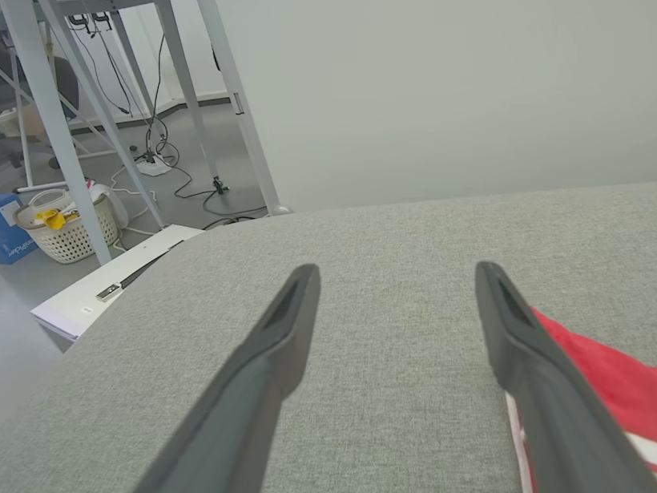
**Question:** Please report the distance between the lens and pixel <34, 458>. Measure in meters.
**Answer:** Approx. 0.252 metres.

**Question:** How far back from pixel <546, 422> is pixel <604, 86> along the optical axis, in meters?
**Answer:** Approx. 0.382 metres.

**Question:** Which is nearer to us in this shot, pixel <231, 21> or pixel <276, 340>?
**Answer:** Pixel <276, 340>.

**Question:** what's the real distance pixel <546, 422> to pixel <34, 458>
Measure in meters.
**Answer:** Approx. 0.303 metres.

